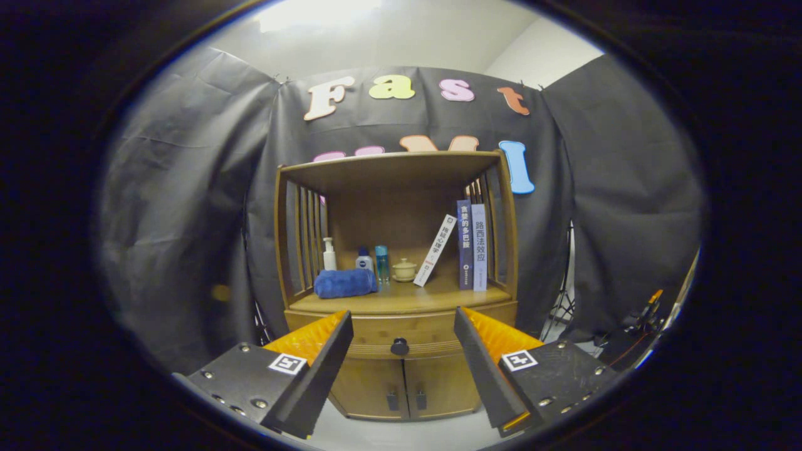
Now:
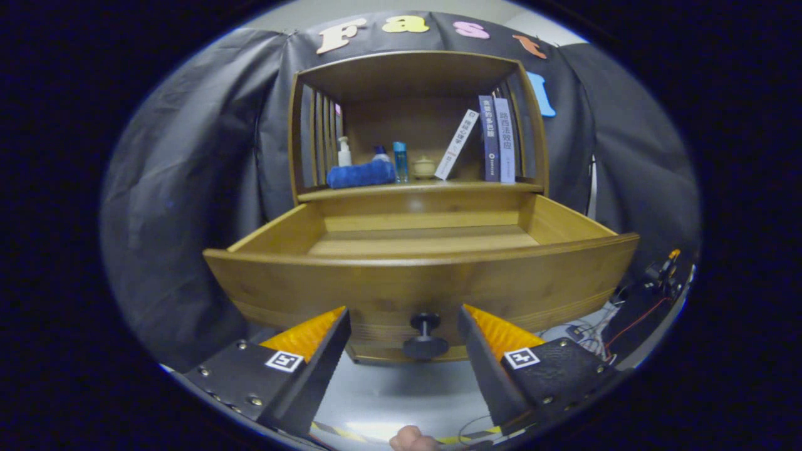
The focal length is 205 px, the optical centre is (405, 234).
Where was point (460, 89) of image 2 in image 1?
[441, 180]
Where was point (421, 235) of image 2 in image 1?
hidden
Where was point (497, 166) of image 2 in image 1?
[471, 276]
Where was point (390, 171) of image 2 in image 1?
[372, 283]
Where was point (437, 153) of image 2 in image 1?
[417, 253]
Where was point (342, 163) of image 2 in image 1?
[327, 265]
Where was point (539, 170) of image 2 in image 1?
[510, 281]
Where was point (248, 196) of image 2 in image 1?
[238, 277]
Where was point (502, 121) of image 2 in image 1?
[478, 232]
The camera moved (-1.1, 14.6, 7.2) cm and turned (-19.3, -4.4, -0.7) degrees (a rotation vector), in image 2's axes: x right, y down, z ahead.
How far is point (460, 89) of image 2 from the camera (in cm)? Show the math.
Same point in image 1: (441, 180)
Lens distortion: too large to triangulate
Estimated depth ~ 50.2 cm
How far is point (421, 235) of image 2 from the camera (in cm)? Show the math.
Same point in image 1: hidden, so can't triangulate
Estimated depth ~ 45.6 cm
